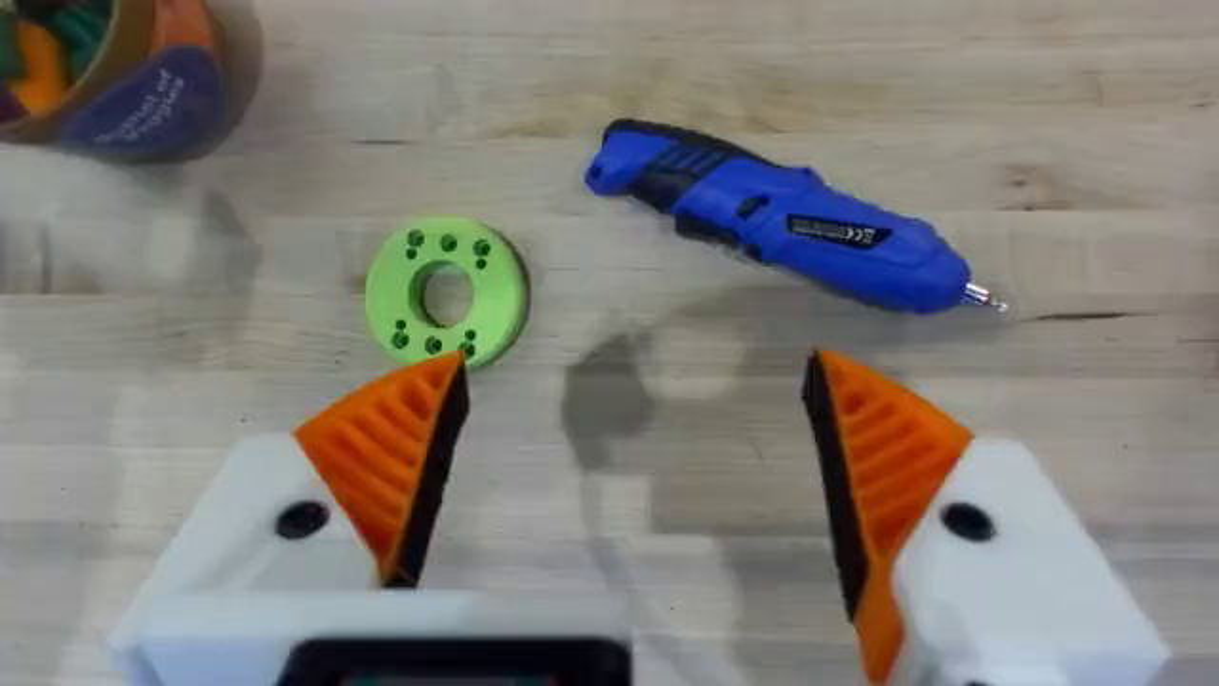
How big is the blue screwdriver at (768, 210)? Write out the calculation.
Physical span ≈ 22.6 cm
Edge pixels: (601, 149), (989, 291)
Apparent span = √((989 - 601)² + (291 - 149)²) = 413 px
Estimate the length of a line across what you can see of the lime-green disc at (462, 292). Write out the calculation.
Physical span ≈ 9.0 cm
Edge pixels: (366, 292), (526, 292)
Apparent span = 526 - 366 = 160 px
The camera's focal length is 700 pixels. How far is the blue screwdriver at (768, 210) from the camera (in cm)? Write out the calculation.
Distance = focal length × physical span / apparent span = 700 × 22.6 / 413 = 38.3 cm
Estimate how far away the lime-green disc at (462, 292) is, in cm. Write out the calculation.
Distance = focal length × physical span / apparent span = 700 × 9.0 / 160 = 39.4 cm
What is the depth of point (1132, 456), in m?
0.373
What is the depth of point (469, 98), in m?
0.411
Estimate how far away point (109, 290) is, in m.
0.425
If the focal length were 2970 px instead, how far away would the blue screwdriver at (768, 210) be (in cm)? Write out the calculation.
Distance = focal length × physical span / apparent span = 2970 × 22.6 / 413 = 162.5 cm
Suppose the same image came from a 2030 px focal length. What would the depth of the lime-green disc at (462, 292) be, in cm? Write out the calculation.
Distance = focal length × physical span / apparent span = 2030 × 9.0 / 160 = 114.2 cm
